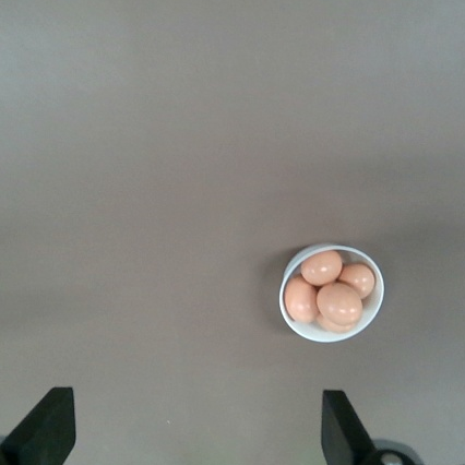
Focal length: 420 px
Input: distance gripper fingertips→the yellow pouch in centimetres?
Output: Not visible
